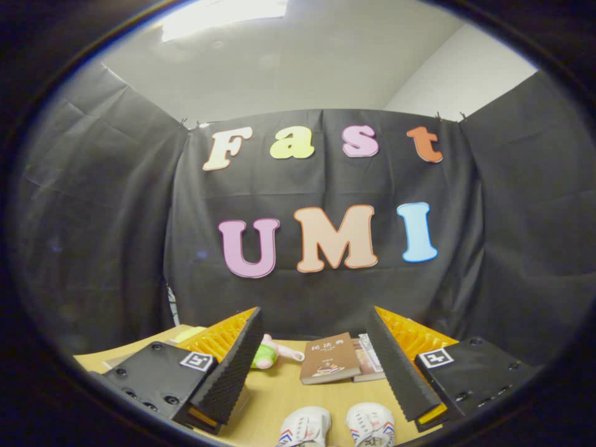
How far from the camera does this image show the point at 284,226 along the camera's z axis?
0.96m

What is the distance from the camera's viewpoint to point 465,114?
722 mm

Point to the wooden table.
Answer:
(282, 391)

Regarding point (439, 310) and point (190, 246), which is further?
point (190, 246)

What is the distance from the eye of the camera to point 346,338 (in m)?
0.58

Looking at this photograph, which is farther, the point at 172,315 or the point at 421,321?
the point at 172,315

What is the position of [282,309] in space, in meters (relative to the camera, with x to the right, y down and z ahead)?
(-0.080, 0.459, 0.875)

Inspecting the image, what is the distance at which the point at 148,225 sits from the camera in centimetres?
83.5

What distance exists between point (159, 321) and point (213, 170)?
3.336 ft

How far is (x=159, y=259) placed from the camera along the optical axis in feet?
2.95

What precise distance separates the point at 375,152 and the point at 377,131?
0.18m

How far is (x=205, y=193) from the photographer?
105.6 cm

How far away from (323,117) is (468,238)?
111.5 cm

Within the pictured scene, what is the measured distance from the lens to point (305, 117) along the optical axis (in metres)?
1.10

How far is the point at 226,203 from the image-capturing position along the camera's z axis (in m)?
1.03

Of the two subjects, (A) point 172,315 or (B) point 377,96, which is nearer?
(A) point 172,315

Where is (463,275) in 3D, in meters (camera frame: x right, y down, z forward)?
(0.749, 0.271, 0.674)

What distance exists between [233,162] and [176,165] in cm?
39.1

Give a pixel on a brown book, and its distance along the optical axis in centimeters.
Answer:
[330,359], 46.9 centimeters
